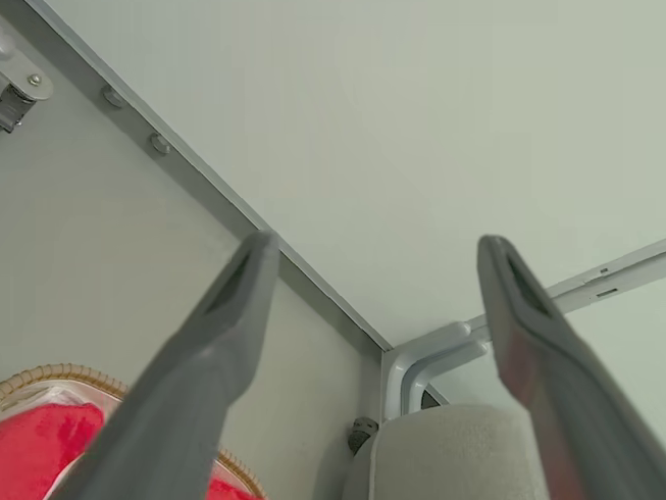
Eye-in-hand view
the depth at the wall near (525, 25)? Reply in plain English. The wall near (525, 25) is at a depth of 64.6 cm.
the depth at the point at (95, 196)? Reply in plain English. The point at (95, 196) is at a depth of 74.8 cm.
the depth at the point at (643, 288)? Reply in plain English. The point at (643, 288) is at a depth of 88.1 cm.
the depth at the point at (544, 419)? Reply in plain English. The point at (544, 419) is at a depth of 7.7 cm.
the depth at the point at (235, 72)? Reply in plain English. The point at (235, 72) is at a depth of 74.3 cm.
